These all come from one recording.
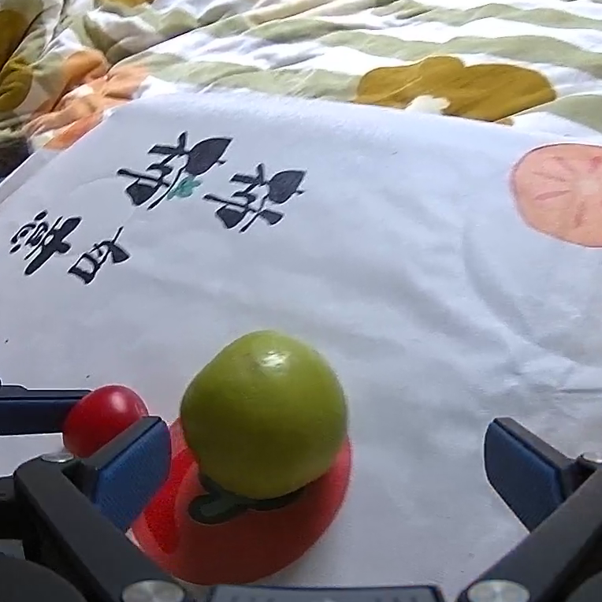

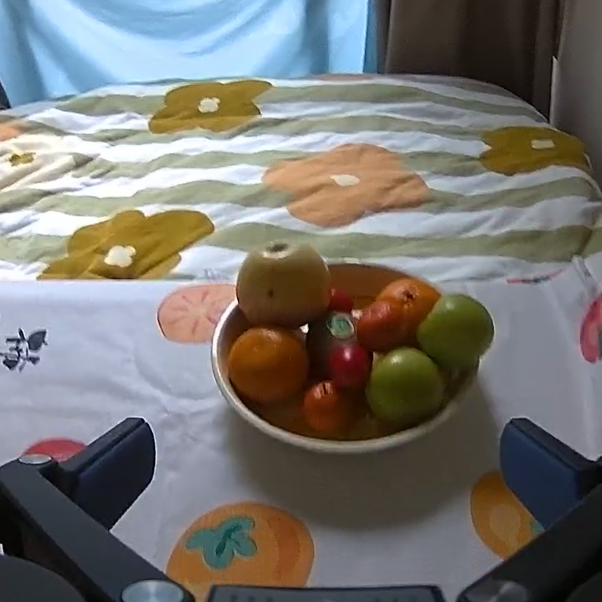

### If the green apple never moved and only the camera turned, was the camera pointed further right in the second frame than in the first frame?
no

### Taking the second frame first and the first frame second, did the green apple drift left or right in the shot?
left

